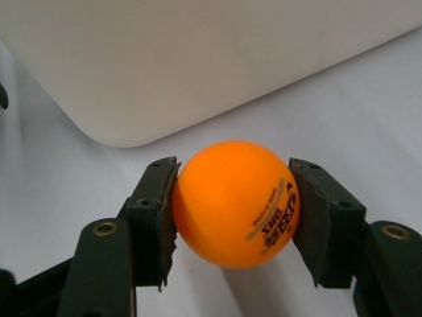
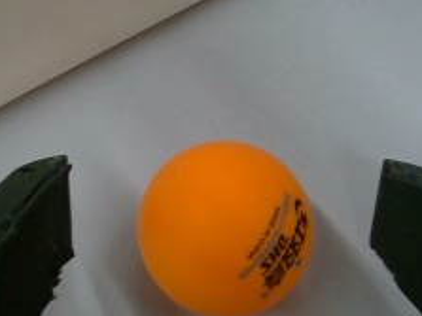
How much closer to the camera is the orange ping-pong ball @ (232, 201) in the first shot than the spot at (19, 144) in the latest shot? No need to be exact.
69 mm
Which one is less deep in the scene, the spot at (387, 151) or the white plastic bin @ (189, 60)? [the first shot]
the white plastic bin @ (189, 60)
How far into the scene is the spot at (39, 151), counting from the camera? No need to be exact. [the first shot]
175 mm
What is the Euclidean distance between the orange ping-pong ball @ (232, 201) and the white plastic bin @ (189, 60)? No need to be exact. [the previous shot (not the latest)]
82 mm
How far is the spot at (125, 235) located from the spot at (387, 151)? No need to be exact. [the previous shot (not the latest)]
144 mm
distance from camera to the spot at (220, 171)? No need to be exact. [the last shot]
87 mm
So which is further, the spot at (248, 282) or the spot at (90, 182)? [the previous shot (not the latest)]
the spot at (90, 182)
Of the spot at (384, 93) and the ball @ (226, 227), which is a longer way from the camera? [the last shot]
the spot at (384, 93)
